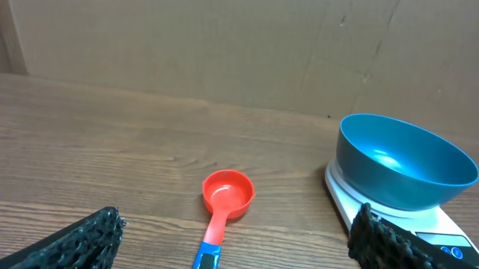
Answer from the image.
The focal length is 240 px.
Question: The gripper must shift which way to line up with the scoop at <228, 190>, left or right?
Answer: It's left for the scoop at <228, 190>.

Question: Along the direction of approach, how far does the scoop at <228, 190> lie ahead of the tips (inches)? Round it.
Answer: 8 in along the approach axis.

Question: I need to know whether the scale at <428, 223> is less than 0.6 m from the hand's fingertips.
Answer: yes

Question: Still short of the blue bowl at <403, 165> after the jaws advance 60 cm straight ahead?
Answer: no

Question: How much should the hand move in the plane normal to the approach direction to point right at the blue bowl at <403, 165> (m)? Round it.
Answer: The gripper should go 0.26 m right and 0.14 m down.

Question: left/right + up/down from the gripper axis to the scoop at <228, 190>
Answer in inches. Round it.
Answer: To line the gripper up with the scoop at <228, 190> in its own frame, it should move 1 in left and 6 in down.

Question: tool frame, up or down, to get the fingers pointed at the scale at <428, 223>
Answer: In gripper coordinates, the vertical direction toward the scale at <428, 223> is down.

